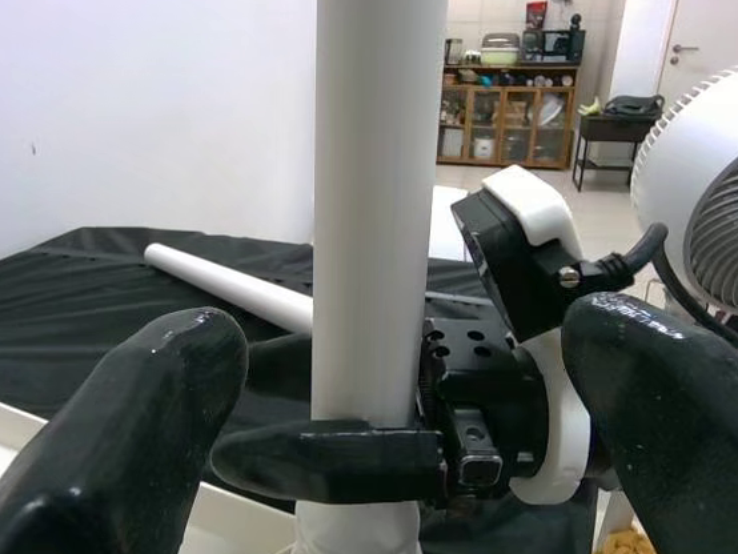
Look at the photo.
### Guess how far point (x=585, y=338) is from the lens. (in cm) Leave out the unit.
9.3

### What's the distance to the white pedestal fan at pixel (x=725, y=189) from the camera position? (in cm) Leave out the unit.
38.9

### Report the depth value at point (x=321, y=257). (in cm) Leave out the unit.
16.5

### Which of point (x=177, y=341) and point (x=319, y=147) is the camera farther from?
point (x=319, y=147)

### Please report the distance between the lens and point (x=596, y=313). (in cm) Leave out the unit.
9.1

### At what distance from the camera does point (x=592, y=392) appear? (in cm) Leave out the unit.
9.2

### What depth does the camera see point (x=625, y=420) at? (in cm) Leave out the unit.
8.3

